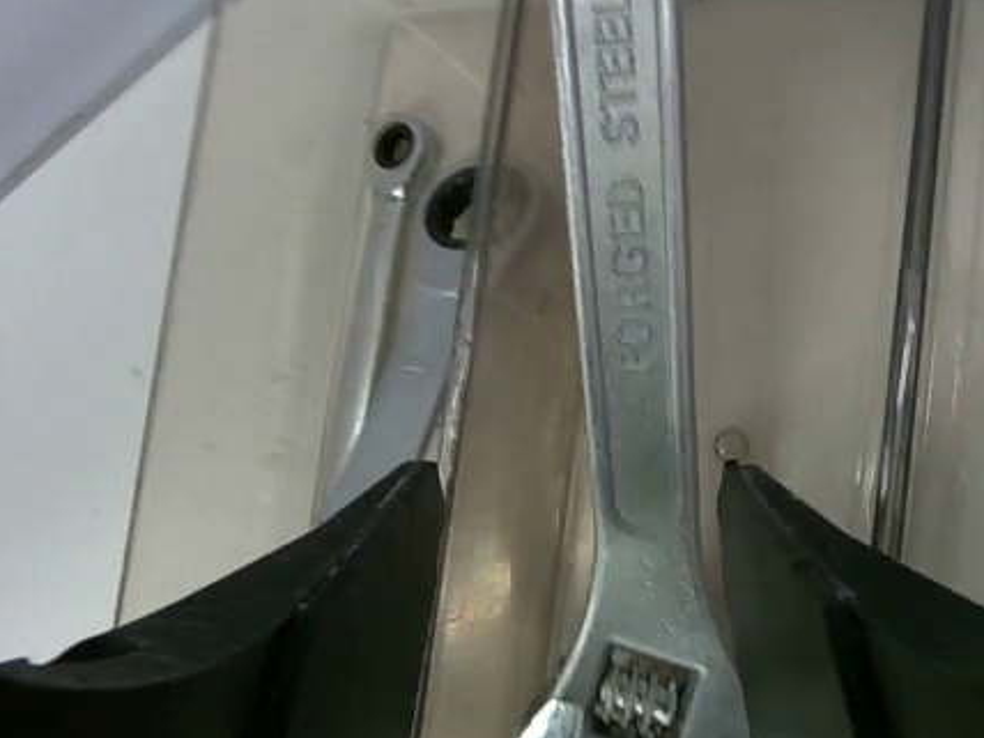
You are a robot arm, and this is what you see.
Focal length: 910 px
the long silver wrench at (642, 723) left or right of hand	right
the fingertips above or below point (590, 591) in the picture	above
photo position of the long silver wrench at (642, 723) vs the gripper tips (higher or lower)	lower
